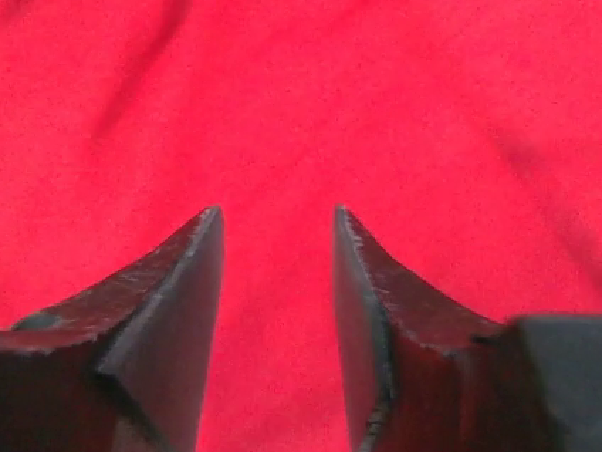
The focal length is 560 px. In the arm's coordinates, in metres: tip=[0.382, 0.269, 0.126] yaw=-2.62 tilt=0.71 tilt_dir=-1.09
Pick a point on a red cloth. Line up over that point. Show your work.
Red cloth: at (284, 27)
Spot straight below the gripper: (278, 153)
Error right in the picture ≈ 0.003 m
Error up in the picture ≈ 0.056 m
Picture right, in the arm's axes = (cos(yaw), sin(yaw)) = (cos(-2.62), sin(-2.62)) = (-0.867, -0.498)
Picture up, in the arm's axes = (-sin(yaw), cos(yaw)) = (0.498, -0.867)
Move = error right × picture right + error up × picture up = 0.003 × (-0.867, -0.498) + 0.056 × (0.498, -0.867) = (0.025, -0.050) m
New position = tip + move = (0.382, 0.269) + (0.025, -0.050) = (0.407, 0.219) m
Length of the move = √(0.025² + (-0.050)²) = 0.056 m
Lined up before the move (within 0.02 m)? 0.056 ≥ 0.02, so no
